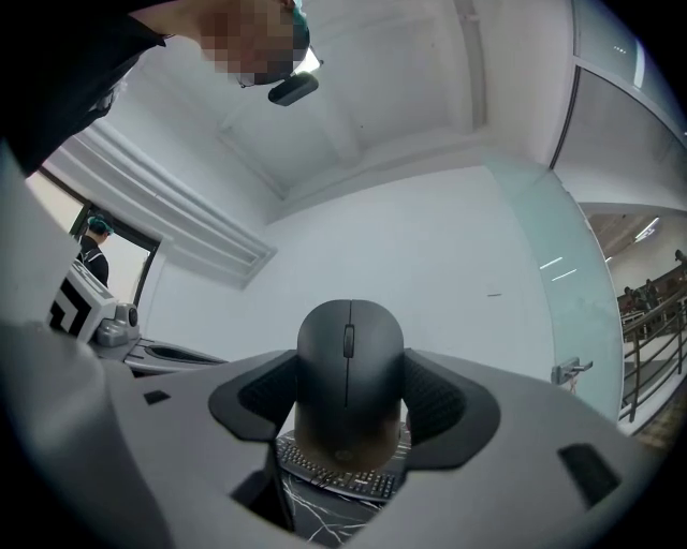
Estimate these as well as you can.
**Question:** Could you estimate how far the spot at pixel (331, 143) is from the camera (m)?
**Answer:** 1.713 metres

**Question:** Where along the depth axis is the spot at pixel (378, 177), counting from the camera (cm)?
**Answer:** 166.4 centimetres

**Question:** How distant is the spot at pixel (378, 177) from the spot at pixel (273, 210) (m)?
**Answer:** 1.494 metres

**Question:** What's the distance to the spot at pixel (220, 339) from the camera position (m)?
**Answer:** 1.392 metres

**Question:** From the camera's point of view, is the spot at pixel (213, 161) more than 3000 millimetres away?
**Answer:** no

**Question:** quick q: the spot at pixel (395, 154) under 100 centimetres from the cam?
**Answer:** no

